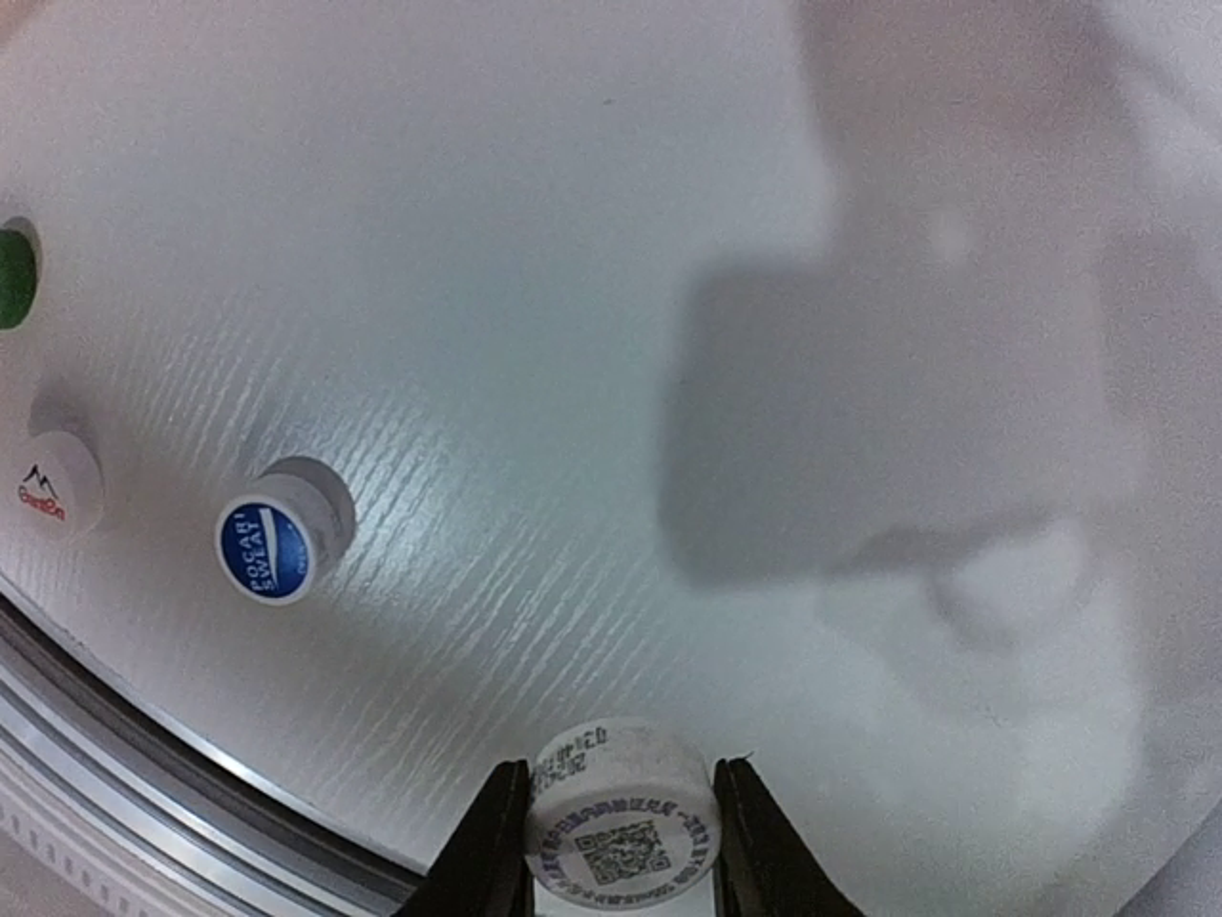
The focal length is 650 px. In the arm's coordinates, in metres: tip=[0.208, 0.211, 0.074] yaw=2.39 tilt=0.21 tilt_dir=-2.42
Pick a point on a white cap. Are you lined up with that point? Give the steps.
White cap: at (625, 820)
Where the gripper would land: (621, 791)
Error right in the image ≈ 0.000 m
Error up in the image ≈ 0.006 m (as if seen from straight overhead; perspective puts the point's pixel below the landing spot)
Image right, in the arm's axes = (cos(yaw), sin(yaw)) = (cos(2.39), sin(2.39)) = (-0.731, 0.683)
Image up, in the arm's axes = (-sin(yaw), cos(yaw)) = (-0.683, -0.731)
Move = error right × image right + error up × image up = 0.000 × (-0.731, 0.683) + 0.006 × (-0.683, -0.731) = (-0.004, -0.004) m
New position = tip + move = (0.208, 0.211) + (-0.004, -0.004) = (0.204, 0.207) m
Distance to move = √((-0.004)² + (-0.004)²) = 0.006 m
Lined up (within 0.02 m)? 0.006 < 0.02, so yes
